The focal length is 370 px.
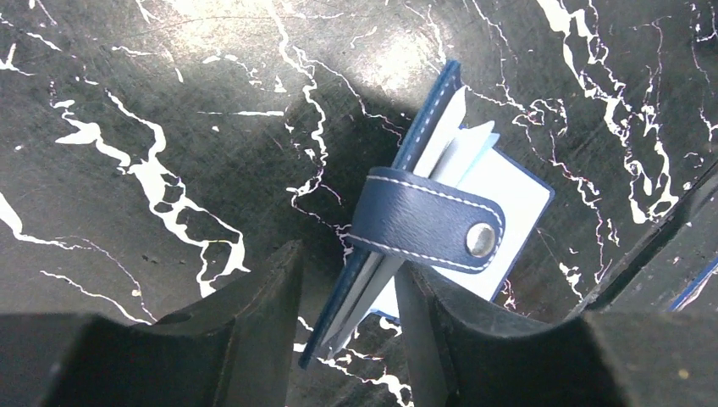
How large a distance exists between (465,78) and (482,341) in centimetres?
15.2

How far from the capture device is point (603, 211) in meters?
0.23

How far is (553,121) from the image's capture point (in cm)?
19.8

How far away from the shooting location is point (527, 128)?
0.19m

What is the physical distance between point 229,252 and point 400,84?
105 millimetres

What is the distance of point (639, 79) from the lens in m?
0.21

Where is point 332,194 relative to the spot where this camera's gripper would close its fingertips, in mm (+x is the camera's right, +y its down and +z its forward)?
(-7, -23, 17)

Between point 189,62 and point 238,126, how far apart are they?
0.092 ft

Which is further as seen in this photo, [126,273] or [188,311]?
[126,273]

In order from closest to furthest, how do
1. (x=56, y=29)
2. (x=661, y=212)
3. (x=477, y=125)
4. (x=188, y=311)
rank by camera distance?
1. (x=188, y=311)
2. (x=56, y=29)
3. (x=477, y=125)
4. (x=661, y=212)

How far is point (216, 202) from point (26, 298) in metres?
0.08

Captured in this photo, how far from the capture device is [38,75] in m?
0.12

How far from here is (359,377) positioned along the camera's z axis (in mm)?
205

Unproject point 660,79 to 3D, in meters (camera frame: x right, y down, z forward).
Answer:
(0.184, -0.076, 0.216)

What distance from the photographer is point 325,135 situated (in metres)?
0.16

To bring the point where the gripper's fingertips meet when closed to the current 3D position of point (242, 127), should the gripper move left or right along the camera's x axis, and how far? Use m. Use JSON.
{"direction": "left", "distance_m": 0.041}

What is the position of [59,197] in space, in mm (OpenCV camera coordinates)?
(-105, -4, 130)

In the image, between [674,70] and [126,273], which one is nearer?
[126,273]

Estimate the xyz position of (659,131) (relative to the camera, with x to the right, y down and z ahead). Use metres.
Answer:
(0.195, -0.048, 0.230)

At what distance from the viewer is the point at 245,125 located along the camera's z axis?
145mm

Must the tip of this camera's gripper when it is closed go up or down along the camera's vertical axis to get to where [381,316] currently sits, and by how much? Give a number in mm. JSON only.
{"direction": "down", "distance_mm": 41}

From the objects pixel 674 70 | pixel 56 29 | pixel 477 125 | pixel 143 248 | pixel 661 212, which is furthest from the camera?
pixel 661 212

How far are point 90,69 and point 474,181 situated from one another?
0.17 m

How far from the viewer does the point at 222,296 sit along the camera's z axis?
8.9cm

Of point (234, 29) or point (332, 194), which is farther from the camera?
point (332, 194)

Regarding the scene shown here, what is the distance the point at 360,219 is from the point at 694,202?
30.6 cm

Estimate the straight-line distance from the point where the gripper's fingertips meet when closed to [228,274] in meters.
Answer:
0.05
